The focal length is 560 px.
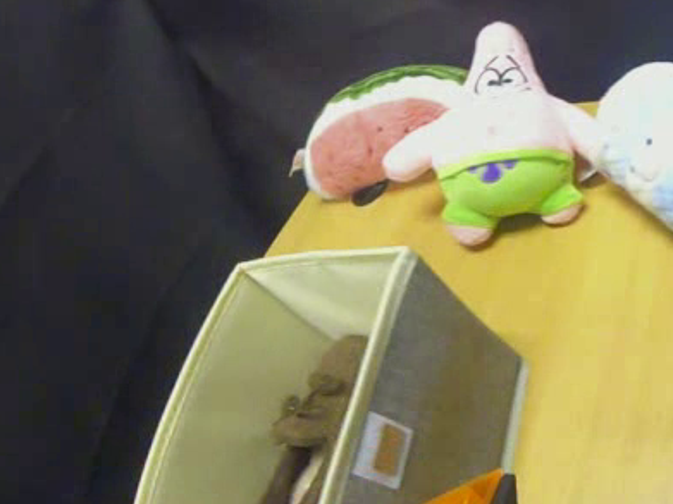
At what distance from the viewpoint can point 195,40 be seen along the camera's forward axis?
3.396ft

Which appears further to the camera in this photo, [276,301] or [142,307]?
[142,307]

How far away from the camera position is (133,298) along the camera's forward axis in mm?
1059

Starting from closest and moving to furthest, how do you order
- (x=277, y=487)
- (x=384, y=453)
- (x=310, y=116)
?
(x=384, y=453) → (x=277, y=487) → (x=310, y=116)

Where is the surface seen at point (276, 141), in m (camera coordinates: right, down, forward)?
(-0.136, -0.248, 1.148)

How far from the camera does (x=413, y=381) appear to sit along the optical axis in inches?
12.34

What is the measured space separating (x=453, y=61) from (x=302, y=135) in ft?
1.32

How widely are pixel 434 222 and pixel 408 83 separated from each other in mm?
189

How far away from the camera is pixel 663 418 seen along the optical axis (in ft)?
1.04

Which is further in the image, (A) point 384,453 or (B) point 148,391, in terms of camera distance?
(B) point 148,391

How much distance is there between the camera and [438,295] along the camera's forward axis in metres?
0.34

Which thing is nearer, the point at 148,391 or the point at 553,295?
the point at 553,295

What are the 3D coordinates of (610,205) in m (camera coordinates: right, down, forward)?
(0.256, -0.052, 0.487)

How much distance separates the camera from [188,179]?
1.15m

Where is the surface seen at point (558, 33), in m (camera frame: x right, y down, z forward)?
(0.257, -0.326, 0.635)

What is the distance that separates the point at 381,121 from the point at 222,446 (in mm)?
429

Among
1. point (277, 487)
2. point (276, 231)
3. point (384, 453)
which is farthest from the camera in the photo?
point (276, 231)

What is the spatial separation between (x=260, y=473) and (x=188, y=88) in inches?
36.71

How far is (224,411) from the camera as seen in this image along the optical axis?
435 mm

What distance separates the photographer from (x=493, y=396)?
37.6 cm

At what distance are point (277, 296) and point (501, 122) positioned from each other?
10.32 inches

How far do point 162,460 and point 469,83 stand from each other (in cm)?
49.9

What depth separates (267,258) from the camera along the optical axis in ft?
1.45
